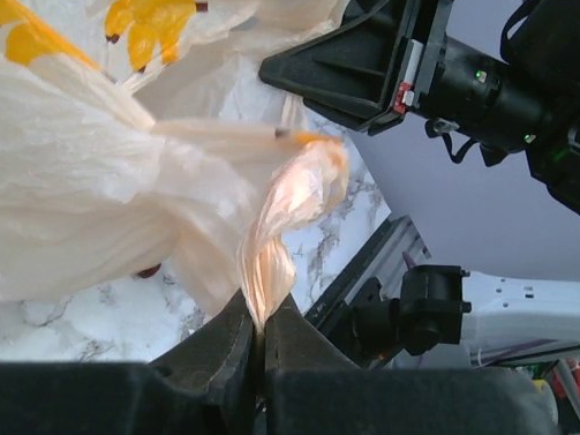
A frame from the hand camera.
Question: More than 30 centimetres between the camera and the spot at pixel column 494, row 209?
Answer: yes

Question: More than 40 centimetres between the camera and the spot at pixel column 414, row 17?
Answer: no

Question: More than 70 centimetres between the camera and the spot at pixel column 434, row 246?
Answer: yes

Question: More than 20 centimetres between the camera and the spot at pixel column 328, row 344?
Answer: no

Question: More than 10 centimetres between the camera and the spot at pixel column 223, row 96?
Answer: yes

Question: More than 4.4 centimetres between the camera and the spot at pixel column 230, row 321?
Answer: yes

